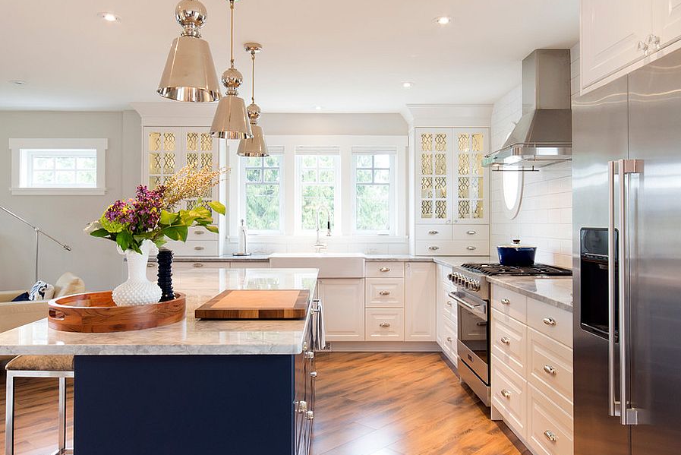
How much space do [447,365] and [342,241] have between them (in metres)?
1.77

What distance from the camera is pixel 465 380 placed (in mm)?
3991

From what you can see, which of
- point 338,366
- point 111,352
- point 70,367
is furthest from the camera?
point 338,366

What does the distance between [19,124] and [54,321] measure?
4.93 meters

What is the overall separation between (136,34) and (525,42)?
8.40ft

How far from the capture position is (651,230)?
62.4 inches

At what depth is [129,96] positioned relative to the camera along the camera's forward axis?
4996mm

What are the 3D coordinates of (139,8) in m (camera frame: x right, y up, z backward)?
(-1.14, 1.24, -2.93)

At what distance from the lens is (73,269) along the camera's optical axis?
5.67 m

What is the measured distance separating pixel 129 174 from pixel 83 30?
257 centimetres

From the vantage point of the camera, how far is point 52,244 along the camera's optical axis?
5.67m

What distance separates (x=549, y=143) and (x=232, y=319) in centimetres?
247

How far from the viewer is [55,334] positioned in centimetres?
163

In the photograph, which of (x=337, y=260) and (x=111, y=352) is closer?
(x=111, y=352)

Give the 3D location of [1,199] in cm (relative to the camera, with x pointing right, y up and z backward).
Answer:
(-371, 31, -565)

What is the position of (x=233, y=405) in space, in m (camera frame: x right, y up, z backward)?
(-0.32, -0.53, -1.56)

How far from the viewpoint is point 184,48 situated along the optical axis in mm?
1715

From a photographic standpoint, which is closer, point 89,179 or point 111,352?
point 111,352

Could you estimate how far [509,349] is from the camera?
3129mm

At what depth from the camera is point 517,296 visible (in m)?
2.97

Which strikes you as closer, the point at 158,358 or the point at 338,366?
the point at 158,358

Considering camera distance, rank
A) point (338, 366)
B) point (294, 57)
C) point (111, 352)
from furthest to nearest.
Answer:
point (338, 366)
point (294, 57)
point (111, 352)

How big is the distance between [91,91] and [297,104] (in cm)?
195
